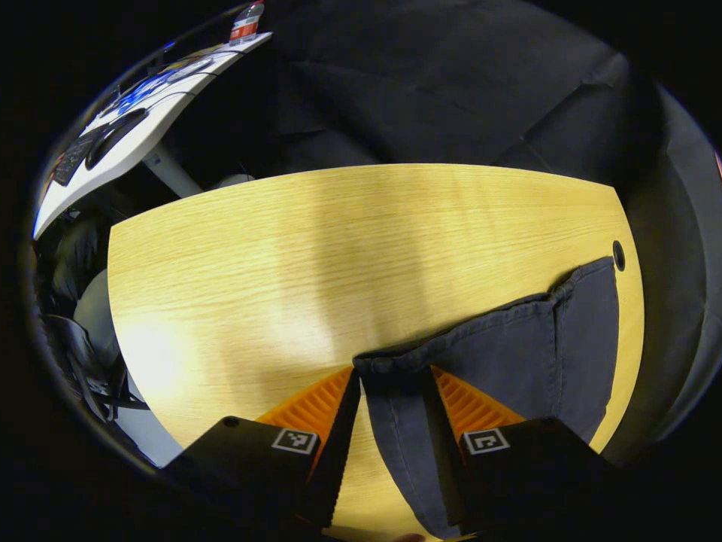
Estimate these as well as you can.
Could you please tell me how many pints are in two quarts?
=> Four pints.
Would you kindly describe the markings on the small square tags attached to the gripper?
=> Each tag has a black-and-white pattern of blocky squares, like a fiducial marker.
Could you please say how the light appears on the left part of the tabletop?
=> There is a bright, washed-out patch of glare on the left part of the tabletop.
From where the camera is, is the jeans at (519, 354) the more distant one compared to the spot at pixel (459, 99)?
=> no
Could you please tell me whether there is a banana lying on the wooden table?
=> No, there isn't.
